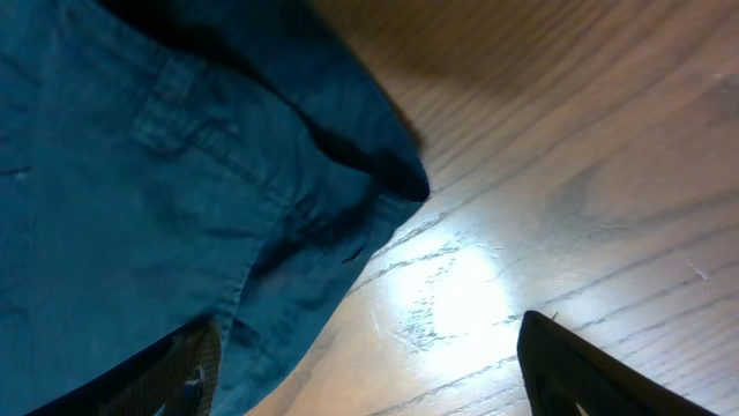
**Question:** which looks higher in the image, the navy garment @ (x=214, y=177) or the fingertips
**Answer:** In the image, the navy garment @ (x=214, y=177) appears higher than the fingertips.

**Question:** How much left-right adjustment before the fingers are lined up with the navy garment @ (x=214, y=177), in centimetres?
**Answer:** About 8.0 centimetres left.

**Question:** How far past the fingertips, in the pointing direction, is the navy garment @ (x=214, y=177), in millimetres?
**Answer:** Around 111 millimetres forward.

